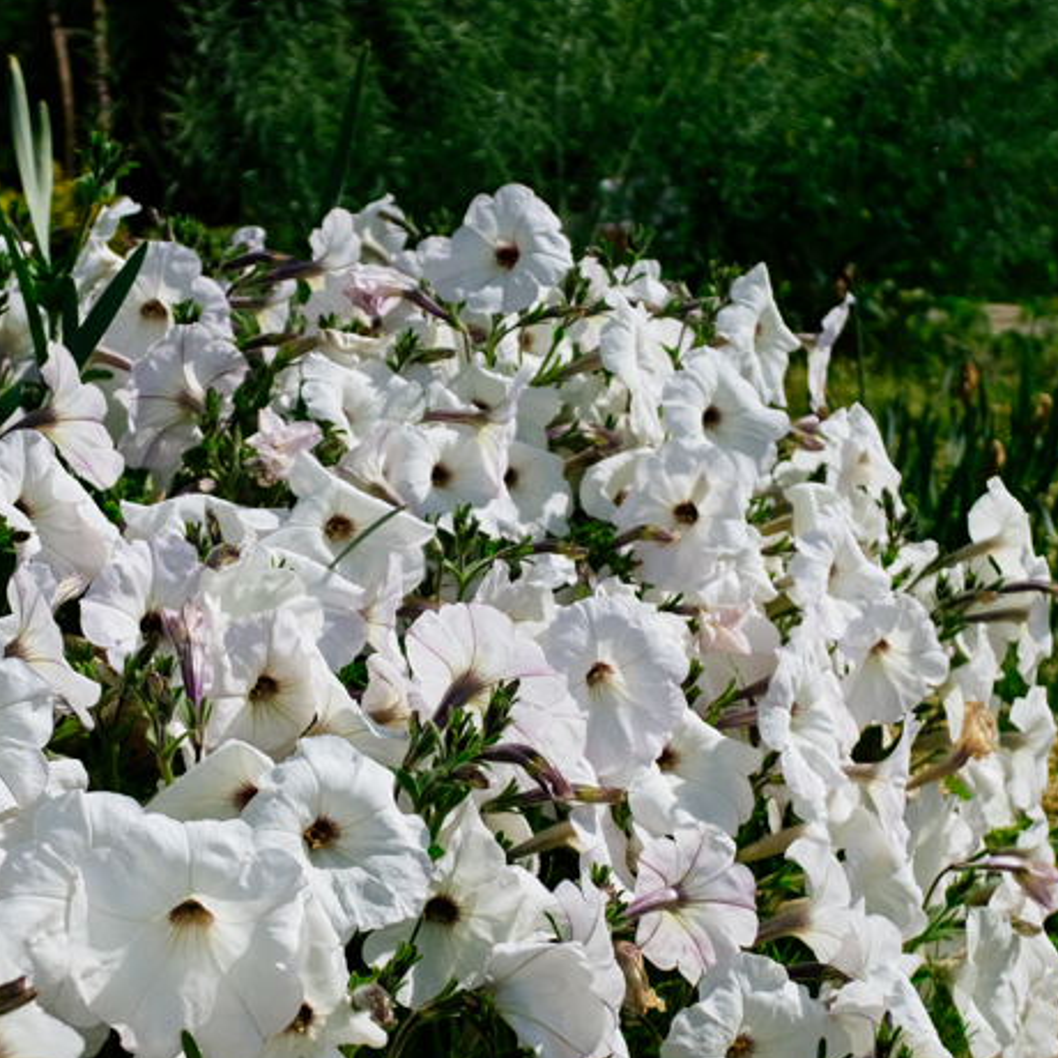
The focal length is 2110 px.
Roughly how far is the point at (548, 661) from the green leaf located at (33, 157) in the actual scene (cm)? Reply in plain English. roughly 39.0 cm
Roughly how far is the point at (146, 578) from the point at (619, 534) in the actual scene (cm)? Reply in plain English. roughly 22.9 cm
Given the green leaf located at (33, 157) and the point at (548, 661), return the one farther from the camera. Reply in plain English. The more distant is the green leaf located at (33, 157).
